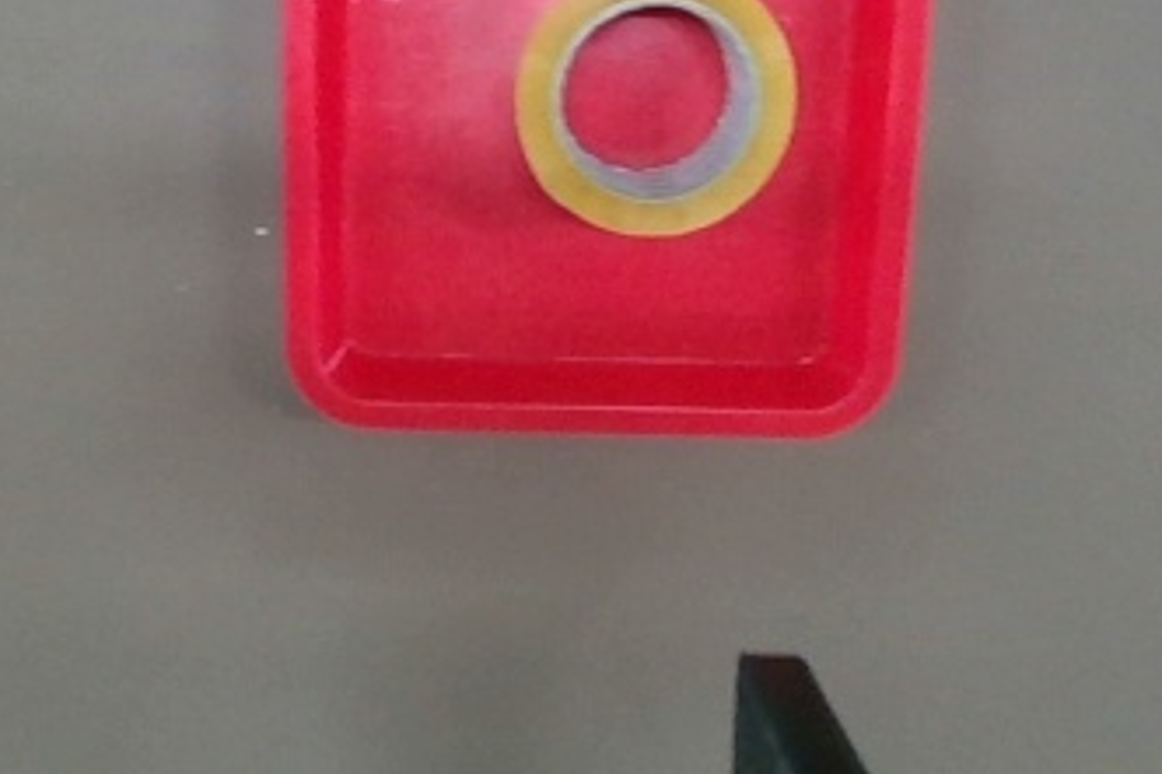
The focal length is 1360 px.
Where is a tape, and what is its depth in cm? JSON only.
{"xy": [656, 96], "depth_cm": 58.8}
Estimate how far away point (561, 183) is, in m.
0.545
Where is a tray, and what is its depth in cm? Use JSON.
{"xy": [435, 47], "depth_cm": 58.5}
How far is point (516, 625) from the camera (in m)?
0.642
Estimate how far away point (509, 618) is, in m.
0.641
